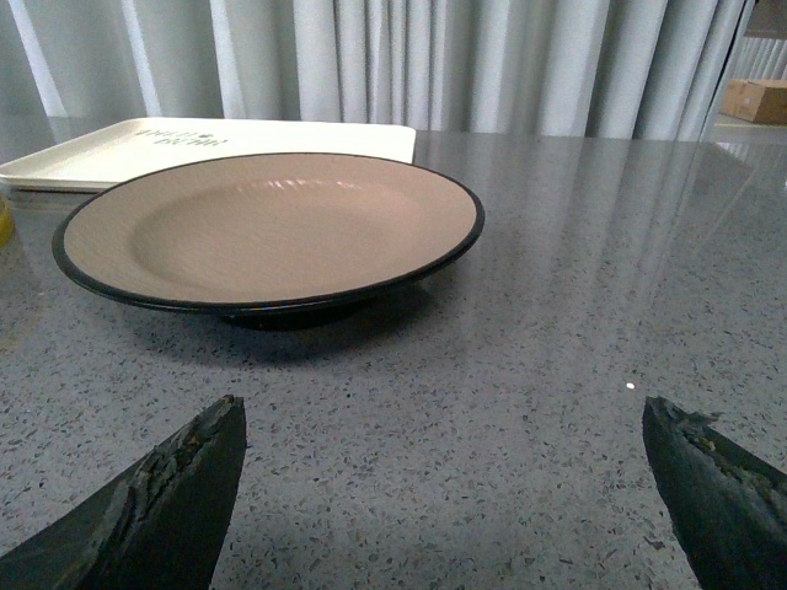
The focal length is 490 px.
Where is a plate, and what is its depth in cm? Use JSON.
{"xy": [272, 226], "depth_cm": 32.4}
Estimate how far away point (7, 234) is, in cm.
35.7
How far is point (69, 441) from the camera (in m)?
0.19
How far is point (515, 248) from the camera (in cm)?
35.2
